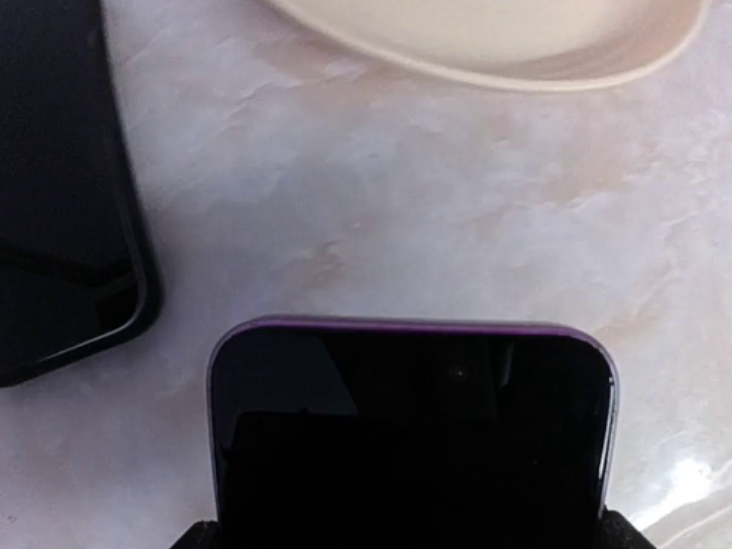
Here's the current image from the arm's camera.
Of the spot at pixel (349,167) and the spot at pixel (289,9), the one sitting further away is the spot at pixel (349,167).
Measured from the camera, the spot at pixel (90,153) is 6 inches away.
Relative to the camera, the spot at pixel (698,238) is deeper than the black phone case at (27,170) by 1 inch.
The estimated depth of the spot at pixel (15,262) from the camera is 5 inches.
A straight line from the spot at pixel (52,129) to the spot at pixel (698,238) would be 9 inches long.
